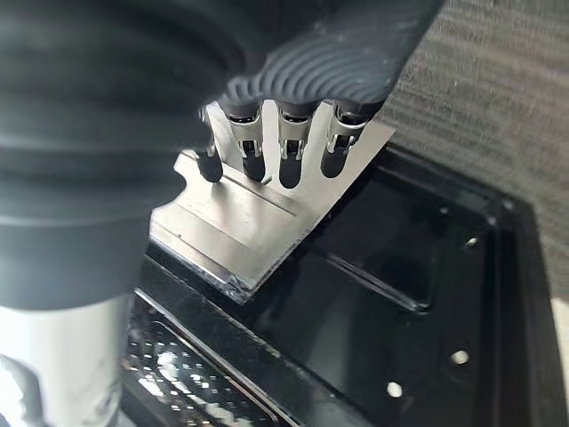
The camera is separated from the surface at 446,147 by 56.1 centimetres.
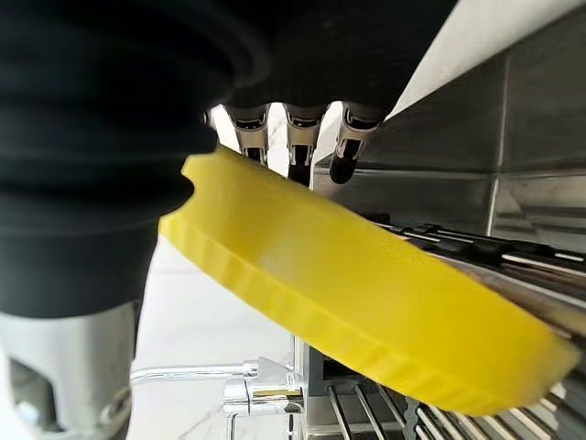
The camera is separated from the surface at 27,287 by 5.0 centimetres.
